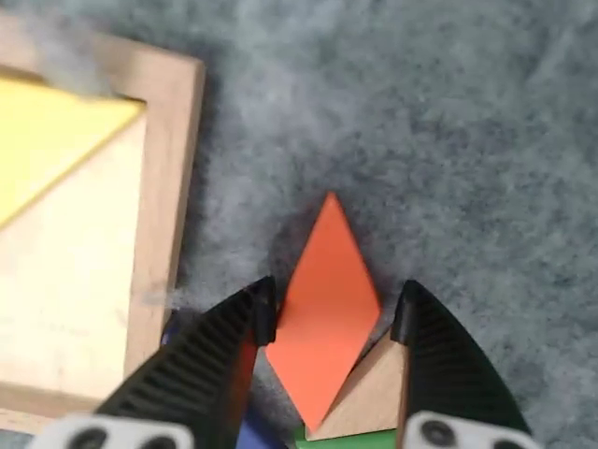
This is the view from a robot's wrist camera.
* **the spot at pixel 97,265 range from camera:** 0.116 m
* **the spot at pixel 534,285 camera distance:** 0.117 m
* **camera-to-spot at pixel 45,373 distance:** 0.133 m
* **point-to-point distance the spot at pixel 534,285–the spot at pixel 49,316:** 0.137 m
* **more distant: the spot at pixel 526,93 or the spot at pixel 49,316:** the spot at pixel 49,316
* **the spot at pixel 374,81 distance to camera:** 0.096 m
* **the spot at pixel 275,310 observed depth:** 0.115 m
